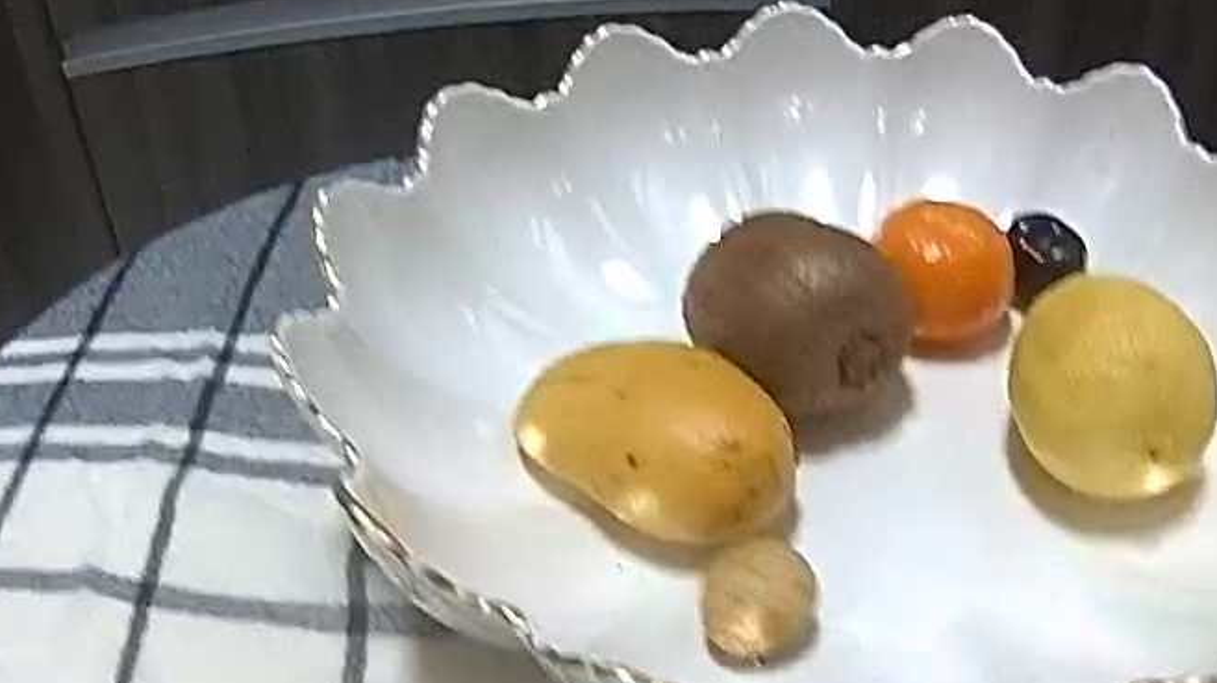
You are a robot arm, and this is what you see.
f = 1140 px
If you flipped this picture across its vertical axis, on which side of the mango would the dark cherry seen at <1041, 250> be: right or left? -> left
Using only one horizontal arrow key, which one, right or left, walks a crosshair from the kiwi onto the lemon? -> right
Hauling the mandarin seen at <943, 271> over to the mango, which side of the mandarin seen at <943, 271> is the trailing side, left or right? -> right
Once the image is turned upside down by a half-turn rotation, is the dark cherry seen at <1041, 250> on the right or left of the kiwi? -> left
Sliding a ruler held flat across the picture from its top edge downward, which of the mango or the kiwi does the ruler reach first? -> the kiwi
